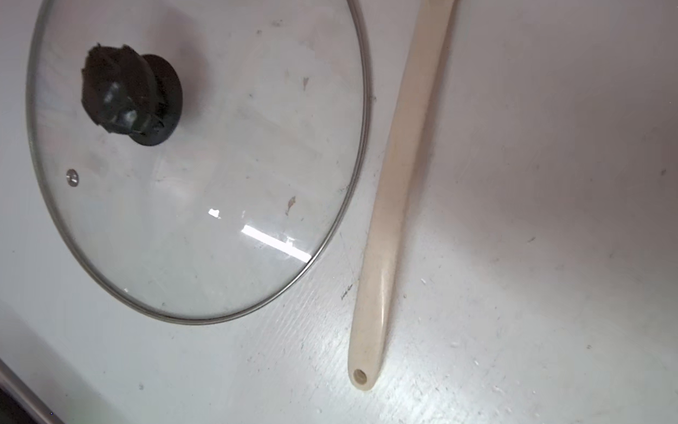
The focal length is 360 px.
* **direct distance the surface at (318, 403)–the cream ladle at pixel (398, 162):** 13.8 cm.
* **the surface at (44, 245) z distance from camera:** 28.9 cm.
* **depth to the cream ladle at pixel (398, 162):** 19.1 cm.
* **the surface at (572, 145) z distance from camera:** 16.4 cm.
